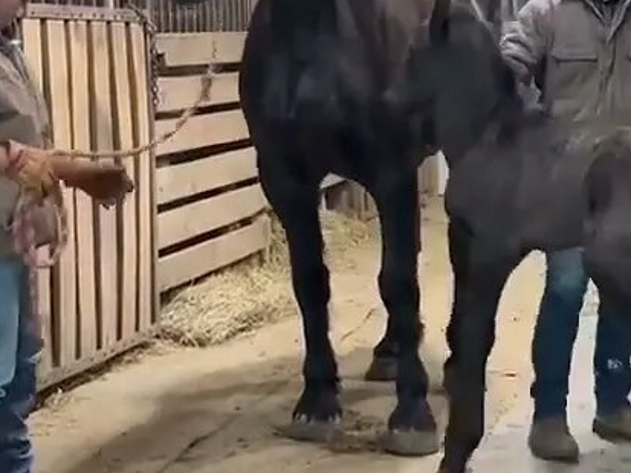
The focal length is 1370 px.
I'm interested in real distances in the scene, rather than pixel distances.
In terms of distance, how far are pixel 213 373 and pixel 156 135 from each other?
0.87 meters

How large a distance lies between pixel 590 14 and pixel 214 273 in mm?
2313

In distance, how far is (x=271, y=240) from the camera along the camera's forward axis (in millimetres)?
5668

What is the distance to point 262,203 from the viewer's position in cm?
551

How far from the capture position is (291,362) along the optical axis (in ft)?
13.8

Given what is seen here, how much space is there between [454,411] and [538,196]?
20.4 inches

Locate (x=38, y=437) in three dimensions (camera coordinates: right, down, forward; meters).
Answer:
(-0.69, 0.50, 3.52)

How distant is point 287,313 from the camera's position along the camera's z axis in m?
4.85

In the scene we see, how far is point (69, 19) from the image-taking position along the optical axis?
3858 mm

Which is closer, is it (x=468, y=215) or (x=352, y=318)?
(x=468, y=215)

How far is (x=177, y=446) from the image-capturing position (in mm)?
3427

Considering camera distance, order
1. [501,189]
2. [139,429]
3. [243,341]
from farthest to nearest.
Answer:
[243,341]
[139,429]
[501,189]

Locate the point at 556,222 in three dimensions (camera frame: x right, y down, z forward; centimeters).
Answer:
(47, -3, 267)

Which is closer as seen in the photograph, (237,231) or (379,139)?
(379,139)

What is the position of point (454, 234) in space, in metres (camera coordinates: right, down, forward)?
(0.30, 0.00, 2.91)

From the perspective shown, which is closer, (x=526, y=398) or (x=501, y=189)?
(x=501, y=189)

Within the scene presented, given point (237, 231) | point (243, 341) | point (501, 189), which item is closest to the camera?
point (501, 189)

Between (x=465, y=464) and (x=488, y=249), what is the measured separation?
0.52 m

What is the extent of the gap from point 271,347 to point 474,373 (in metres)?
1.66

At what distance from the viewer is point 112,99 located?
13.5 ft

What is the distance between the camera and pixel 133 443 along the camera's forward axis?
3.47 metres

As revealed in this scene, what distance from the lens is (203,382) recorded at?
4.03m

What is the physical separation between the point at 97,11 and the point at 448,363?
1745 millimetres
